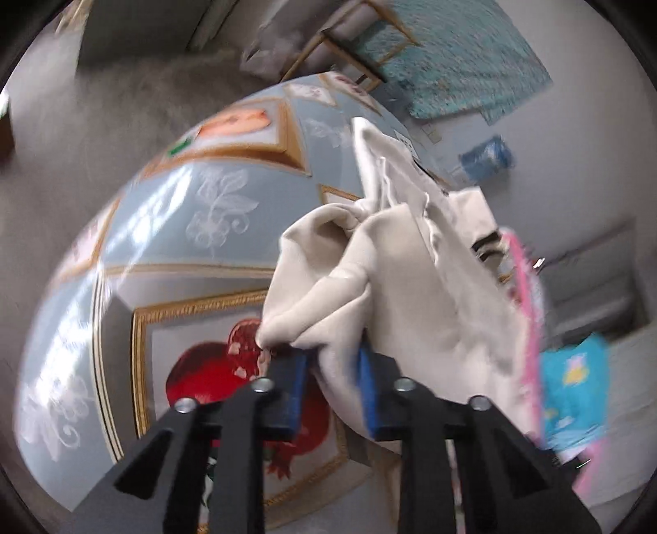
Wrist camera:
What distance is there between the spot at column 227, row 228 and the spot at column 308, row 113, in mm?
The distance is about 171 millimetres.
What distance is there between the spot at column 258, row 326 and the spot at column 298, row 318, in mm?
The distance is about 24 millimetres.
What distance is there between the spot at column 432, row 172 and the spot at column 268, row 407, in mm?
The distance is about 461 millimetres.
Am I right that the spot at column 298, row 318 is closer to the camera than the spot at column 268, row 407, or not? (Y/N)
N
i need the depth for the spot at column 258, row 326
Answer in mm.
I'd say 113 millimetres.
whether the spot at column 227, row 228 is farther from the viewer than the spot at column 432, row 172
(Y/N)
N
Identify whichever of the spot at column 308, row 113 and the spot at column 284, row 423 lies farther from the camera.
The more distant is the spot at column 308, row 113.
